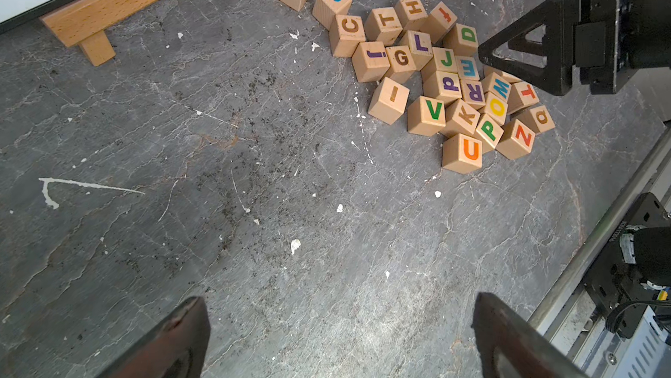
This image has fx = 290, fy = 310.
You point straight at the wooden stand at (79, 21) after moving 7.2 inches left and 2.9 inches up.
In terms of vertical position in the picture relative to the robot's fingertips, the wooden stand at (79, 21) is further up.
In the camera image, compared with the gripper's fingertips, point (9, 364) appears lower.
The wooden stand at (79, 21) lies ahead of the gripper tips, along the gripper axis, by 6.2 inches.
